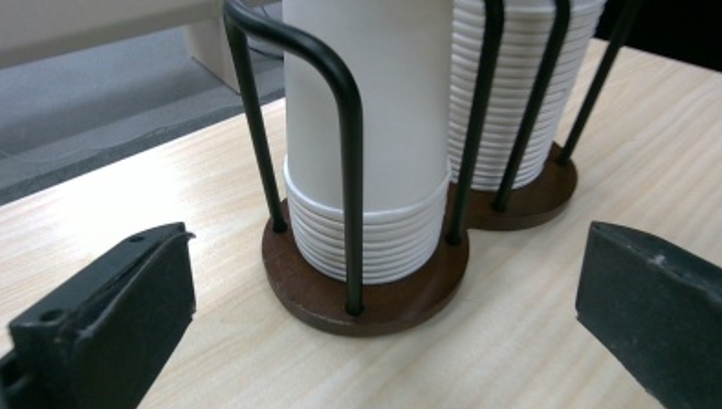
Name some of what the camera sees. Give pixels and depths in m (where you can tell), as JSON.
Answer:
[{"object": "wire cup holder", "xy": [365, 296]}, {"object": "cup stacks", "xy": [378, 224], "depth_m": 0.157}]

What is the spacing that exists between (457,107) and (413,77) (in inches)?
3.35

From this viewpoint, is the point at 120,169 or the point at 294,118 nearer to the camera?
the point at 294,118

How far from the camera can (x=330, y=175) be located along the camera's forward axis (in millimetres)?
147

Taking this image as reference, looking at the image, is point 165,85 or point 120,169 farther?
point 165,85

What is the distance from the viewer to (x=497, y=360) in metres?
0.169

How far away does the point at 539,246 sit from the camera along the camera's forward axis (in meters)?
0.217

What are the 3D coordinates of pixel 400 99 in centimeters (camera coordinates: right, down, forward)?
(1.3, -3.4, 12.9)

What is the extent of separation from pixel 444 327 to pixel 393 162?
85 millimetres

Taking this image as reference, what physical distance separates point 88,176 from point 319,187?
0.197 meters

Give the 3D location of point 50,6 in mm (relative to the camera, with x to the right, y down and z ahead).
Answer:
(-902, -575, 1132)

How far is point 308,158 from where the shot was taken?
0.151m

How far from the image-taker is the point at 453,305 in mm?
190

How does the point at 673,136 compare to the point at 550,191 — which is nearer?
the point at 550,191

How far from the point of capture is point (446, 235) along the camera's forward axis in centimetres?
20.1

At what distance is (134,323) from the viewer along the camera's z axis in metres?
0.066

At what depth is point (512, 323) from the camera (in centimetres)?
18.3

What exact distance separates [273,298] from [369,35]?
0.423 feet
